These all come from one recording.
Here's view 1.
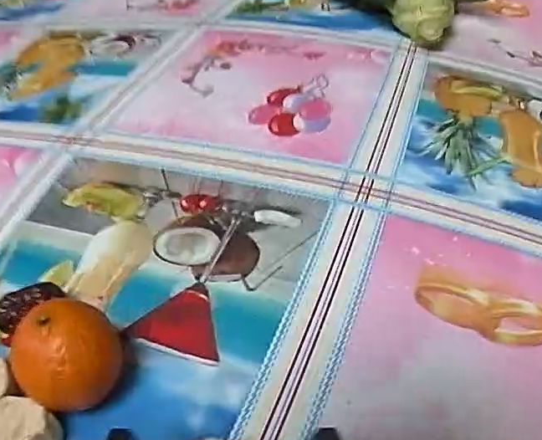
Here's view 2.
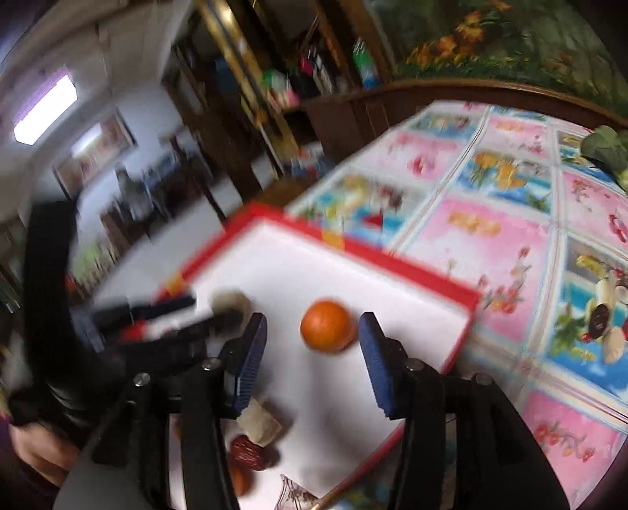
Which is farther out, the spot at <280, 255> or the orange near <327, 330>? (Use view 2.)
spot at <280, 255>
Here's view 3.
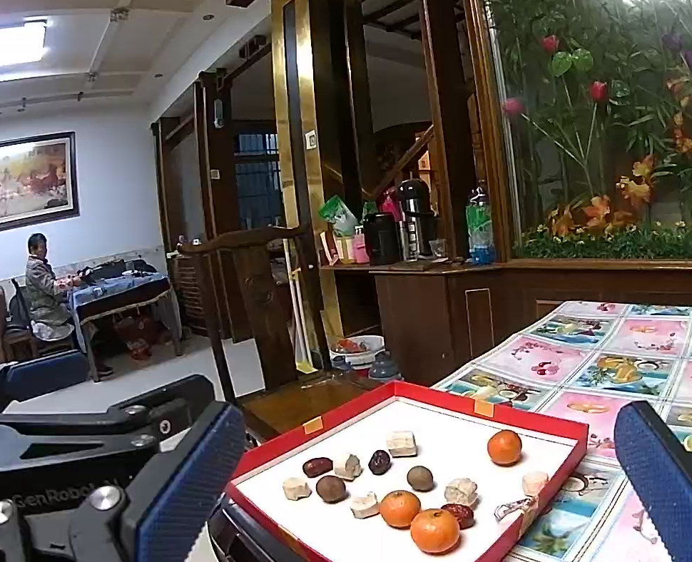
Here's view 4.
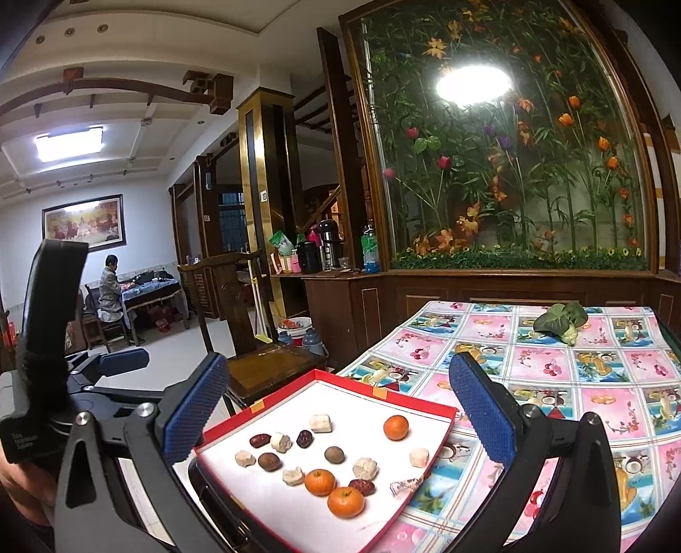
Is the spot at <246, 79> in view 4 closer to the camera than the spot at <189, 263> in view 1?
No
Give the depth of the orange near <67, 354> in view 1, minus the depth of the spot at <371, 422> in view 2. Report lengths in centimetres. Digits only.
2.1
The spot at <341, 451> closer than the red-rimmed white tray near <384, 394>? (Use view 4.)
Yes
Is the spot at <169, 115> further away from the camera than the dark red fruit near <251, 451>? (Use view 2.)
Yes
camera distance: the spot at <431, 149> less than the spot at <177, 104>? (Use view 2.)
Yes
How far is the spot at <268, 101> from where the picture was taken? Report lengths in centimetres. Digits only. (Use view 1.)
26.1
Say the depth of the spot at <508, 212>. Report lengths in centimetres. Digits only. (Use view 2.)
17.6
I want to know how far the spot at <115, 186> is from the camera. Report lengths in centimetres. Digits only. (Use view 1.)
21.9
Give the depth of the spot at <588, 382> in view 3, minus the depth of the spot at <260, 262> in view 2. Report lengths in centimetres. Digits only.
26.8
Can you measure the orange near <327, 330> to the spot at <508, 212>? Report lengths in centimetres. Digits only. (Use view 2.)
20.9
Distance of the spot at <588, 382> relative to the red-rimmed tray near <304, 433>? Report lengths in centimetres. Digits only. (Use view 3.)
37.5
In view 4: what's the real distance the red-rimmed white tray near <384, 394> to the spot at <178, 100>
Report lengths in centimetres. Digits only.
252.4
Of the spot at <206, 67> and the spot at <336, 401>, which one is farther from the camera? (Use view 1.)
spot at <206, 67>
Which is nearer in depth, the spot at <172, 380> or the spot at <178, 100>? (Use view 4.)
spot at <178, 100>
